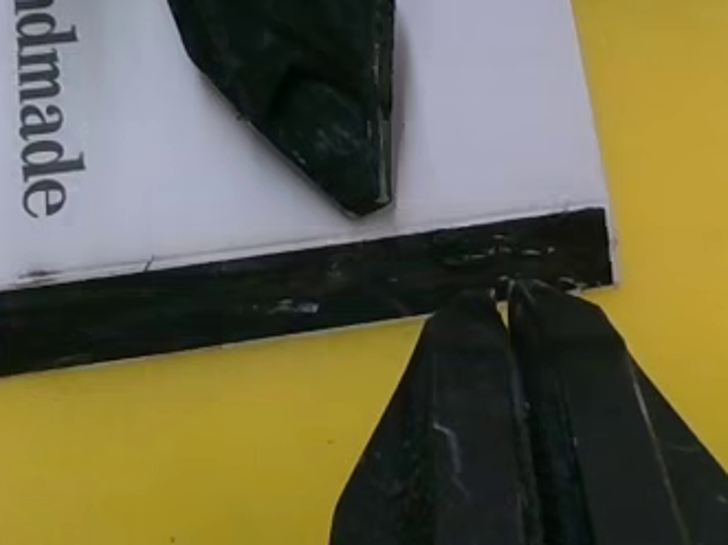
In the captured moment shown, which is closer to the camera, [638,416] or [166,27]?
[638,416]

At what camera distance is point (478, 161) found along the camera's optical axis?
11.5 cm

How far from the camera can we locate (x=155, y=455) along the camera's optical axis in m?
0.111

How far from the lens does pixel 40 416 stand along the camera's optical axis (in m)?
0.114

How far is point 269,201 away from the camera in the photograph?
4.52 inches

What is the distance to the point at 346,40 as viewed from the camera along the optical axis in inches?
4.19

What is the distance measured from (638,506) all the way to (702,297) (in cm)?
6.4

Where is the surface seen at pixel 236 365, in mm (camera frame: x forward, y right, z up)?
(115, -16, -12)

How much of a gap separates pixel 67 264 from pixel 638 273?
77 mm

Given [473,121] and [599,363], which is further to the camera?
[473,121]

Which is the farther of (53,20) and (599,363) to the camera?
(53,20)

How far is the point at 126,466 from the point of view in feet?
0.363

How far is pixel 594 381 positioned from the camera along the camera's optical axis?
7.3 centimetres

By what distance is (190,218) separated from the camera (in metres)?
0.115

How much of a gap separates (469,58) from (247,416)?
2.24 inches

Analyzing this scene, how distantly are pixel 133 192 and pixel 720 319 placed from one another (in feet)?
0.269

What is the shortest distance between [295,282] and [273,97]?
24mm

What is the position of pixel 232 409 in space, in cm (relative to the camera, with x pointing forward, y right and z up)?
(11.3, -1.7, -1.7)

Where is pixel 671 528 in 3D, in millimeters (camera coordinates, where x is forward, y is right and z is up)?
(60, 22, -18)

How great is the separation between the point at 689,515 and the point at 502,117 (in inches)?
2.62

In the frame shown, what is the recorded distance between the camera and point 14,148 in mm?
119
